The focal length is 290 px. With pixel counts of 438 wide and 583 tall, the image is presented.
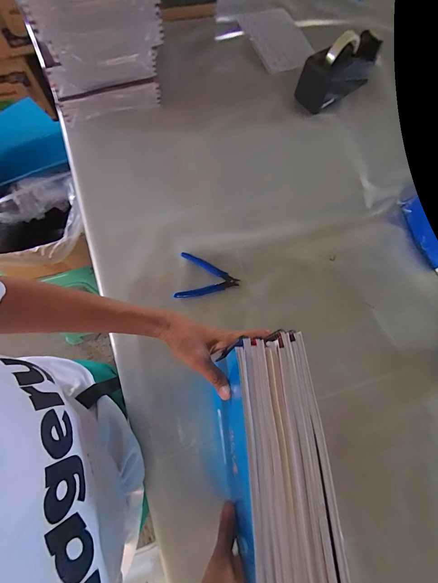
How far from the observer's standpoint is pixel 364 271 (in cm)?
56.2

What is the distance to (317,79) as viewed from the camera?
610mm

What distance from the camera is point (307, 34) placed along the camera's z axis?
742 millimetres

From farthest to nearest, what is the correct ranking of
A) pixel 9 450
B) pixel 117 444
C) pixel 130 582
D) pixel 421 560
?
pixel 130 582 → pixel 421 560 → pixel 117 444 → pixel 9 450

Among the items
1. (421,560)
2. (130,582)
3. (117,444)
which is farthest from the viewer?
(130,582)

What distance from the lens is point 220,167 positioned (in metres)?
0.62

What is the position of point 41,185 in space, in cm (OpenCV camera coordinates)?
(-40.4, -24.2, 66.3)

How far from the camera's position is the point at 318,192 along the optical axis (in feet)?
1.98

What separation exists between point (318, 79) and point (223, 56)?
0.24 meters

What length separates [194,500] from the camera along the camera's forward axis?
42.9 centimetres

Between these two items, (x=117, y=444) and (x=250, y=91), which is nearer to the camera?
(x=117, y=444)

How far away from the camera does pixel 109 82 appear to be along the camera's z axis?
0.57 metres

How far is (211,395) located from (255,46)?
0.78m

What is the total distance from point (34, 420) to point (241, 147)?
60.8cm

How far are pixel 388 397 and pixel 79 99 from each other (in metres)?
0.79

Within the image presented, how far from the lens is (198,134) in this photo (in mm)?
625

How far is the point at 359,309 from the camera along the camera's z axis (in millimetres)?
541

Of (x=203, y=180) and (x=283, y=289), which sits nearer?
(x=283, y=289)

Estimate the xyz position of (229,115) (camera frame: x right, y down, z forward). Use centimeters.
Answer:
(2.2, -38.2, 63.2)

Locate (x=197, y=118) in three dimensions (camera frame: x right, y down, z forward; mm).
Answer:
(-47, -378, 634)

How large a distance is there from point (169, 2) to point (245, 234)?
0.58 meters

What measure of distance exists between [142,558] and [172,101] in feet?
3.24

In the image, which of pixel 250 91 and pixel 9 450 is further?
pixel 250 91
